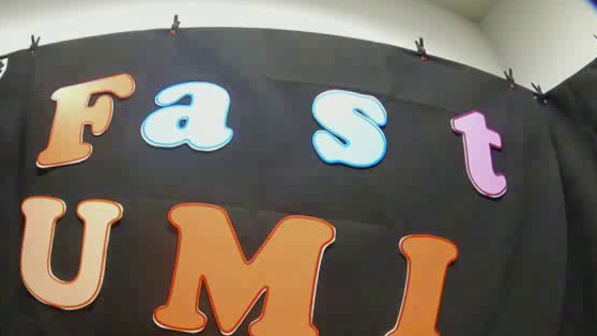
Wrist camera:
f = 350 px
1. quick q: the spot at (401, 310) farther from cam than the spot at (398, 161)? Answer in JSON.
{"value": false}
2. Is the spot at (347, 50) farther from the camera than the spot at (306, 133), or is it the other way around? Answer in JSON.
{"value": "spot at (347, 50)"}
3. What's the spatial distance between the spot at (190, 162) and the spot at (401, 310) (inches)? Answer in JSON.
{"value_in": 24.6}
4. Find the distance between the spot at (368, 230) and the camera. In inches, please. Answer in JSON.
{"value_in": 30.5}
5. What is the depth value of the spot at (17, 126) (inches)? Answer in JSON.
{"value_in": 32.5}
